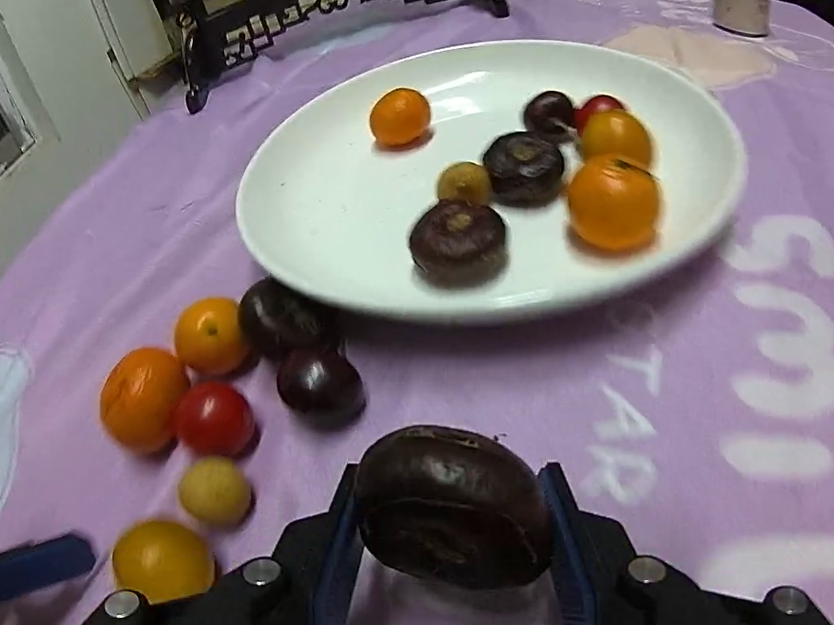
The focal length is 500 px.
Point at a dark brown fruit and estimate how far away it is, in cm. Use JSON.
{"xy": [456, 239], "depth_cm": 18.5}
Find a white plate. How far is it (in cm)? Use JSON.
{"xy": [327, 206], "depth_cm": 24.9}
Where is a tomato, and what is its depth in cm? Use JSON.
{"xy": [211, 417], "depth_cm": 15.7}
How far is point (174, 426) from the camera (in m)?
0.165
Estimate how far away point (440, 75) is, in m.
0.302
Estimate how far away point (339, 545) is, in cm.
8.8
